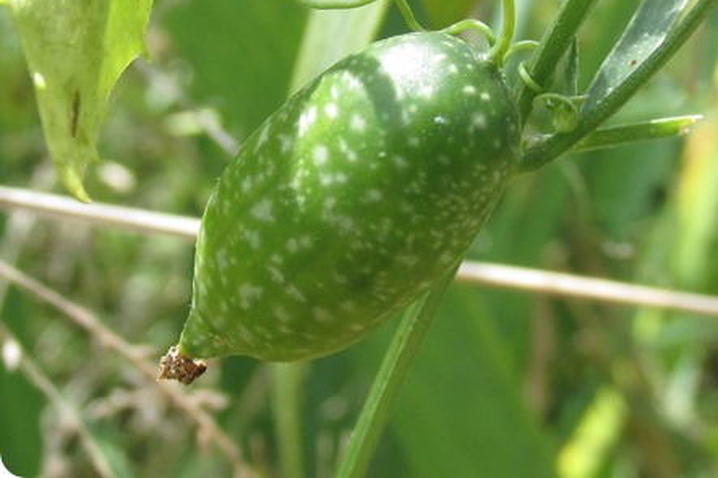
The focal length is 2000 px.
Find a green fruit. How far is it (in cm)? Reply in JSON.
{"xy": [350, 201], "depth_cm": 20.6}
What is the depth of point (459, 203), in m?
0.21
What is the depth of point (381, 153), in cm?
20.6
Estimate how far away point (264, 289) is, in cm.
21.1
